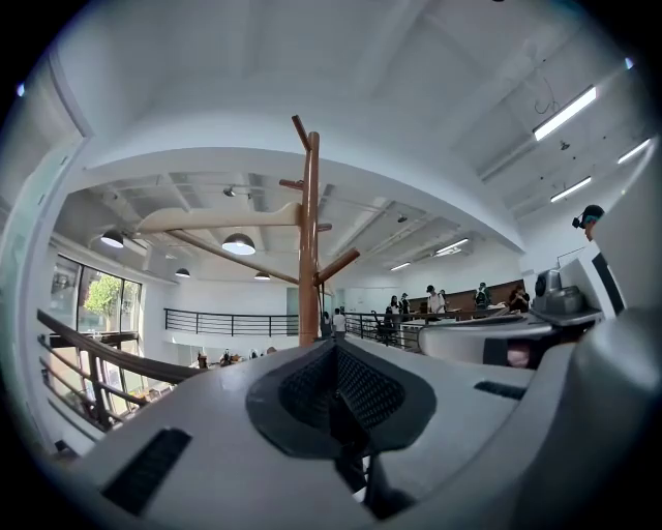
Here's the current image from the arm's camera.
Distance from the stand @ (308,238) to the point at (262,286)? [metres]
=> 6.19 m
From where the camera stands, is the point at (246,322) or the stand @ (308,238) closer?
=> the stand @ (308,238)
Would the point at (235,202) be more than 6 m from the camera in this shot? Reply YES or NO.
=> NO
